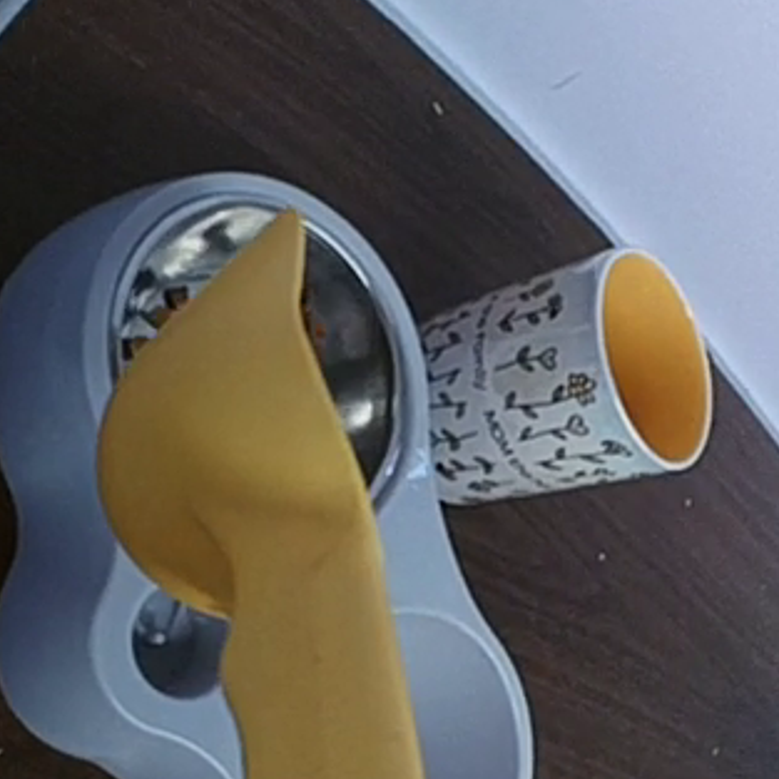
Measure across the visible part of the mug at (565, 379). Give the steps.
Real size ≈ 8.3 cm
Edges: (548, 274), (583, 487)
Apparent size = √((583 - 548)² + (487 - 274)²) = 216 px
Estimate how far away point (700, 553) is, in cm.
54.8
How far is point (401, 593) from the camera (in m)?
0.290
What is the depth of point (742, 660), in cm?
58.0
